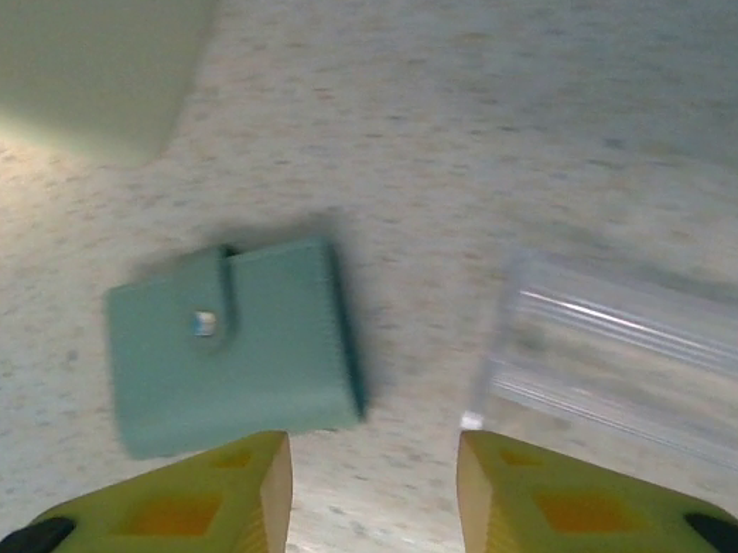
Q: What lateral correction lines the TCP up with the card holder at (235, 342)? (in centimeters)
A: Left: 5.3 cm.
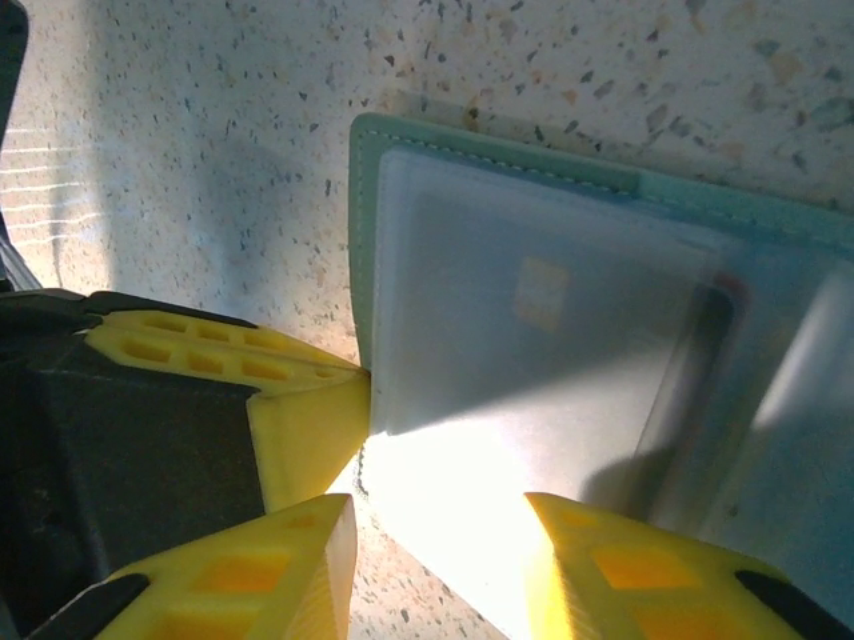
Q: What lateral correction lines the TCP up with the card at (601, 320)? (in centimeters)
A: Right: 2.4 cm.
